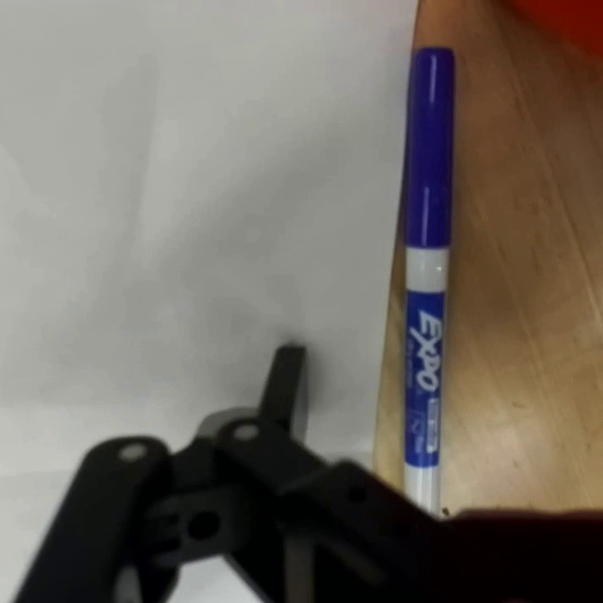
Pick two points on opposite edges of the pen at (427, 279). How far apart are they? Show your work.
Real span ≈ 1.0 cm
Edges: (406, 279), (446, 280)
Span in pixels = √((446 - 406)² + (280 - 279)²) = 40 px
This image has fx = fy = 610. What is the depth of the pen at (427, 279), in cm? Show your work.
Distance from the camera = focal length × real span / span in pixels = 610 × 1.0 / 40 = 15.2 cm
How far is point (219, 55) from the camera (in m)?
0.139
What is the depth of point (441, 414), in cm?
17.8
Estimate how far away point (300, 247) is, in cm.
15.4
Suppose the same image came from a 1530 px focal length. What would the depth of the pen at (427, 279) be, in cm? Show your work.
Distance from the camera = focal length × real span / span in pixels = 1530 × 1.0 / 40 = 38.2 cm
